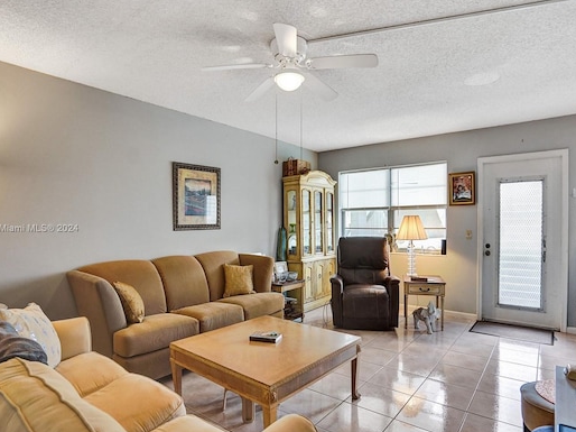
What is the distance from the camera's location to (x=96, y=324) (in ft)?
9.27

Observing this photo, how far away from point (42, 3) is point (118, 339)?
2252 millimetres

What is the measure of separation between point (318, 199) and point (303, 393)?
3.29m

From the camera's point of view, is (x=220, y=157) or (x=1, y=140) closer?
(x=1, y=140)

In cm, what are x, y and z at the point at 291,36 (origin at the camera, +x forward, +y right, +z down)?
(205, 2, -103)

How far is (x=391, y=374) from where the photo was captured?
2.94m

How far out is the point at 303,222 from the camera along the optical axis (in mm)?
5165

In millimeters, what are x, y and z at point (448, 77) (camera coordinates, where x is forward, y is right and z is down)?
(3049, 1398, -1193)

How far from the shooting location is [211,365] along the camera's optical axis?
2065mm

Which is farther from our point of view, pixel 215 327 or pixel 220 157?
pixel 220 157

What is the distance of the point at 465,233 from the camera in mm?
4697

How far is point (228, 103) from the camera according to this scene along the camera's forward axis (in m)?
3.74

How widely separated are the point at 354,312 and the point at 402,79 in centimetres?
259

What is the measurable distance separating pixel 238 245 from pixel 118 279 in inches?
68.0

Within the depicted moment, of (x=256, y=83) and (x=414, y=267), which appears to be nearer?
(x=256, y=83)

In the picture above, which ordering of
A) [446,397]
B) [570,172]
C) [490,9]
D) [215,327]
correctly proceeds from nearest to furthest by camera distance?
1. [490,9]
2. [446,397]
3. [215,327]
4. [570,172]

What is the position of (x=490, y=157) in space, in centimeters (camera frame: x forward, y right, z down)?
(454, 265, -76)

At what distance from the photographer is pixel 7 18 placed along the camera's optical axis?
7.34ft

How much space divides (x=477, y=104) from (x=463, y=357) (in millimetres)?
2612

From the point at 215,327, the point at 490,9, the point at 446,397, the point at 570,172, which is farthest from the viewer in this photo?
the point at 570,172

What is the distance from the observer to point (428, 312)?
13.2 feet

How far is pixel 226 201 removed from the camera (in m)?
4.53

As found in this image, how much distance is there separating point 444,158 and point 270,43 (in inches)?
135
